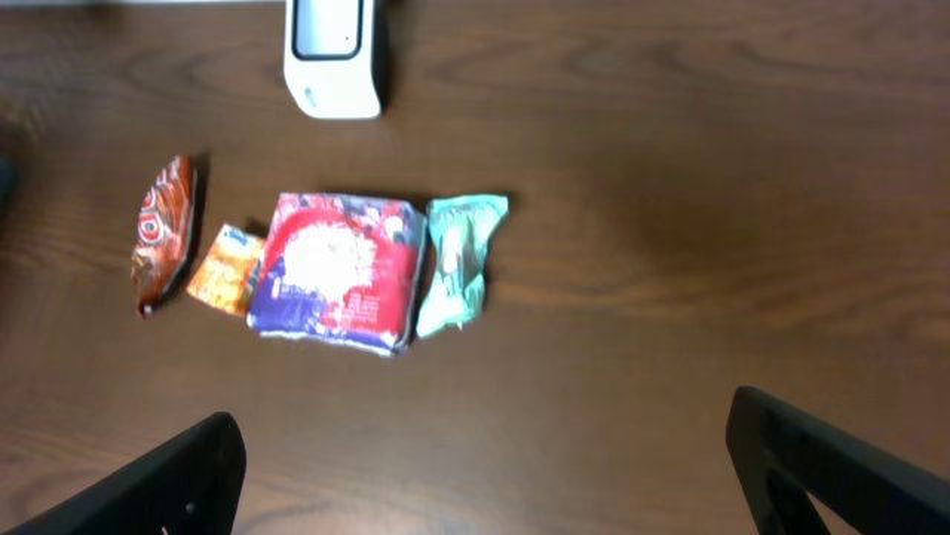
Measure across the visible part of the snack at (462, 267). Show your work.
Real size ≈ 11.3 cm
Edges: (457, 326), (469, 196)
Size in pixels = √((469 − 457)² + (326 − 196)²) = 131 px
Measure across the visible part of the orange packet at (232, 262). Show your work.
Real size ≈ 7.1 cm
Edges: (214, 307), (245, 233)
Size in pixels = √((245 − 214)² + (307 − 233)²) = 80 px
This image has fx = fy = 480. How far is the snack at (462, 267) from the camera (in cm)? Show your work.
Depth = focal length × real size / size in pixels = 480 × 11.3 / 131 = 41.4 cm
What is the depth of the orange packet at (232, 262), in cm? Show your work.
Depth = focal length × real size / size in pixels = 480 × 7.1 / 80 = 42.6 cm
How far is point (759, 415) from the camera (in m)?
0.082
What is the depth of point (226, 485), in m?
0.093
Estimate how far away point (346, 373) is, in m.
0.423
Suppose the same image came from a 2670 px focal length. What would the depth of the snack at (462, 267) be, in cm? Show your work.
Depth = focal length × real size / size in pixels = 2670 × 11.3 / 131 = 230.3 cm
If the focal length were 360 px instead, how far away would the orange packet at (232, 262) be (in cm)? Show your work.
Depth = focal length × real size / size in pixels = 360 × 7.1 / 80 = 31.9 cm
